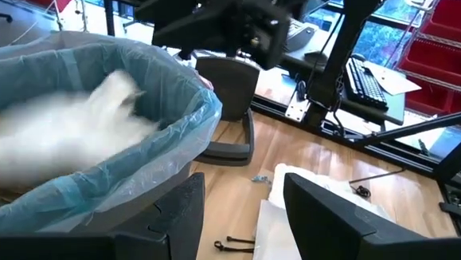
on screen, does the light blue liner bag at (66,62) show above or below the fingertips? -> In the image, the light blue liner bag at (66,62) is above the fingertips.
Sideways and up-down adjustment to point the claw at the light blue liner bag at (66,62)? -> Move the gripper 182 mm left and 40 mm up.
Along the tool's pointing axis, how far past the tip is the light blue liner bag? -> Something like 202 mm.
